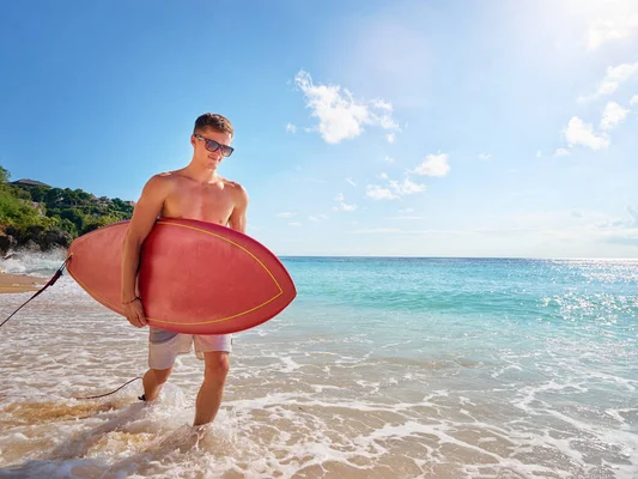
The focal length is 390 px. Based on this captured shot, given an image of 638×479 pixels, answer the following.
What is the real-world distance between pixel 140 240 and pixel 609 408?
4.65 meters

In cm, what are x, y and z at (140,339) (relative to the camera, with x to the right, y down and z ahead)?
(-305, 171, 685)

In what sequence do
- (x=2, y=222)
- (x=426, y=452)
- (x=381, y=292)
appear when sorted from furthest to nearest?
1. (x=2, y=222)
2. (x=381, y=292)
3. (x=426, y=452)

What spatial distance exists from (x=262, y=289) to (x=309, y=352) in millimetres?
3739

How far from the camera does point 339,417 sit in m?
3.55

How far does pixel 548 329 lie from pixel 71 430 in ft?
29.9

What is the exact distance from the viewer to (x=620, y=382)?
4.77 m

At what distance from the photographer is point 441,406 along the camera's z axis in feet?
12.8

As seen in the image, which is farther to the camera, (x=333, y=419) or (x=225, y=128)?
(x=333, y=419)

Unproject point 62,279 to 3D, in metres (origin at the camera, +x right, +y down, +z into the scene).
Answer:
(-11.98, 1.88, 18.85)

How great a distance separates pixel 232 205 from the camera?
2.92m

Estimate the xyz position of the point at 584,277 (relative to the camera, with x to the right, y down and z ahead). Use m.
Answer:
(24.65, 3.50, 35.75)

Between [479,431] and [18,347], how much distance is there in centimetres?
614

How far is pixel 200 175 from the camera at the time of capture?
8.99ft

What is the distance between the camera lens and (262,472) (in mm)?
2530

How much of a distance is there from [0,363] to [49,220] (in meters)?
50.7

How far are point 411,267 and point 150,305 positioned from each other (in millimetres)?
52946

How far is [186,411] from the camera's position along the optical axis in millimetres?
3398

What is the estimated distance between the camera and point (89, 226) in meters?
61.5

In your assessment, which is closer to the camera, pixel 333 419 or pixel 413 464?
pixel 413 464

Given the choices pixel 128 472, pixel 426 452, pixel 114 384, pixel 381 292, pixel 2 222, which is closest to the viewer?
pixel 128 472

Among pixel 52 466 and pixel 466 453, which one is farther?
pixel 466 453

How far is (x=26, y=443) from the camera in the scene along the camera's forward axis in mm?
2749
